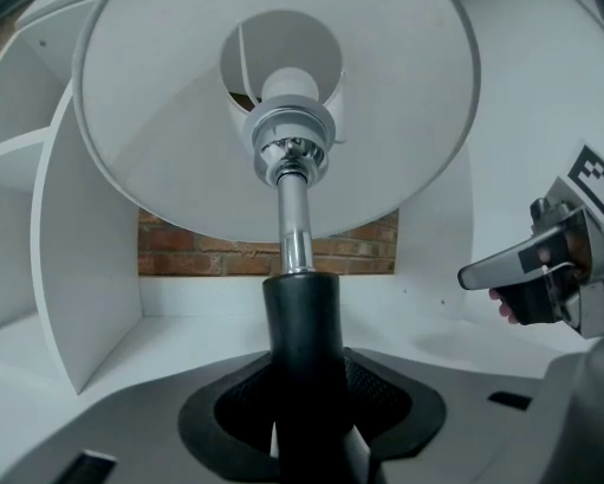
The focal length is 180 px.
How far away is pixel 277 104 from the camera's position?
0.302ft

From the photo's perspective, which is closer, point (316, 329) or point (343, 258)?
point (316, 329)

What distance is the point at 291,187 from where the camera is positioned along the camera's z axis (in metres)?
0.095

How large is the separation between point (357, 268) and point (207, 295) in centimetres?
44.5

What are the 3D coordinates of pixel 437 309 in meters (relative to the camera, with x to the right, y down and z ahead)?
(0.371, 0.178, 0.394)

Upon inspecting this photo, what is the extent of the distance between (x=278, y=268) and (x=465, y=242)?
19.13 inches

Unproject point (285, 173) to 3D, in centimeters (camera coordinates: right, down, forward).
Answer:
(-0.9, -3.9, 9.8)

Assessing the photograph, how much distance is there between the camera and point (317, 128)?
0.324 feet

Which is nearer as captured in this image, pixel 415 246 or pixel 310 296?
pixel 310 296

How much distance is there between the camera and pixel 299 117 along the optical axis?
0.094 m

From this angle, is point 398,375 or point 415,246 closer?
point 398,375

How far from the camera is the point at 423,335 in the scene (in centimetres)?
27.9

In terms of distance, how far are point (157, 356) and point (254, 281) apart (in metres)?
0.222

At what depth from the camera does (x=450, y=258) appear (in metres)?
0.385

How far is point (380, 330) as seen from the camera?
309mm

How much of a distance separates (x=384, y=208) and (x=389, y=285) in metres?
0.466

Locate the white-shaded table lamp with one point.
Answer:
[280, 95]

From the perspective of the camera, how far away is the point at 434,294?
1.363ft
